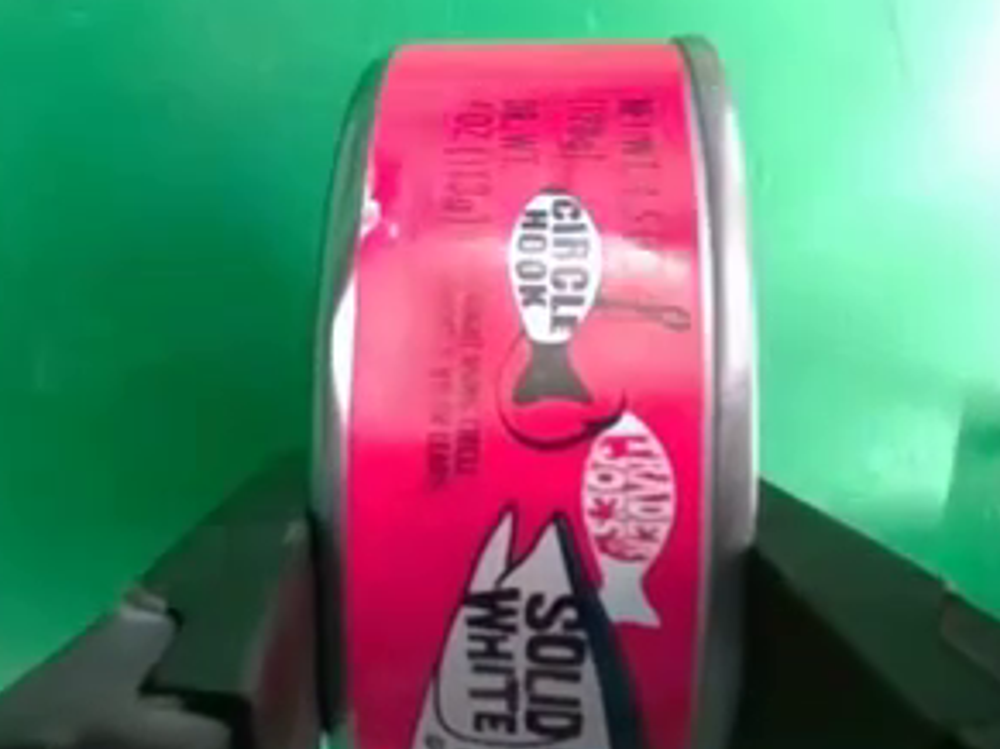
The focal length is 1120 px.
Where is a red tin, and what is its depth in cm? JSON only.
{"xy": [530, 458], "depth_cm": 8.5}
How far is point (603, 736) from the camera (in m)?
0.087
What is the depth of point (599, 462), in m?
0.084
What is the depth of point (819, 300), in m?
0.259
